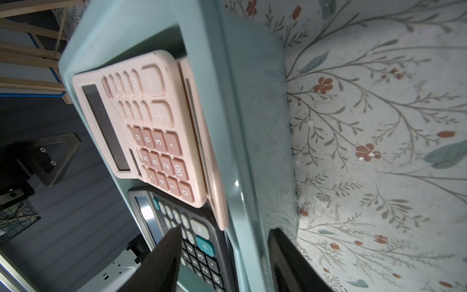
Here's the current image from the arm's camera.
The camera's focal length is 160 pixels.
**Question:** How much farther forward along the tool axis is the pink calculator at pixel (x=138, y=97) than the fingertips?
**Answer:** 6.6 centimetres.

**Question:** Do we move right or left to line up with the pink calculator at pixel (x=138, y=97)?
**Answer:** Left.

